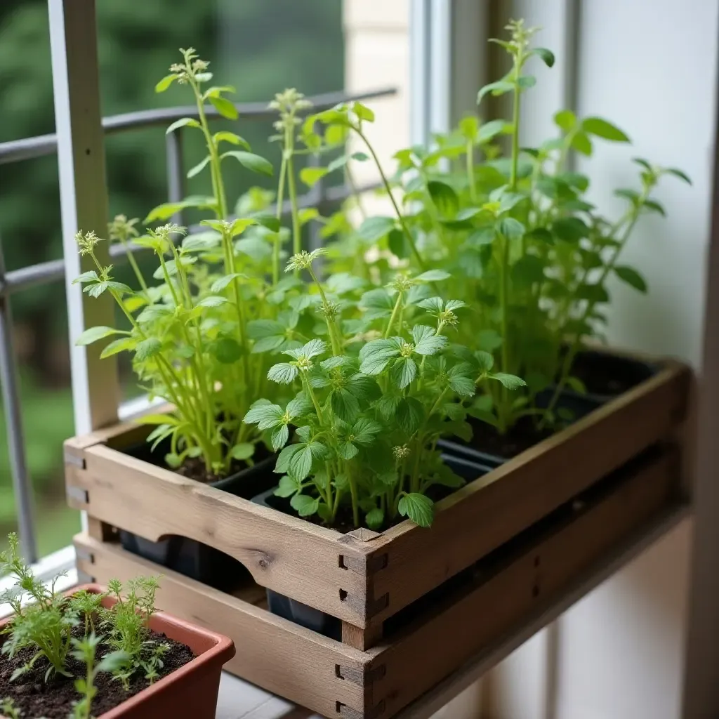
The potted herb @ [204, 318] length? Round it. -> roughly 0.39 m
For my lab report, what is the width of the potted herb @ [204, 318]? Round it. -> roughly 0.18 m
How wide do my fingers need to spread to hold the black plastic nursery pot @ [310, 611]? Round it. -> roughly 0.12 m
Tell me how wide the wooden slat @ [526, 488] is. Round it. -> roughly 0.05 m
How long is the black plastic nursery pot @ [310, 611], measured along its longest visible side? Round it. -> roughly 0.18 m
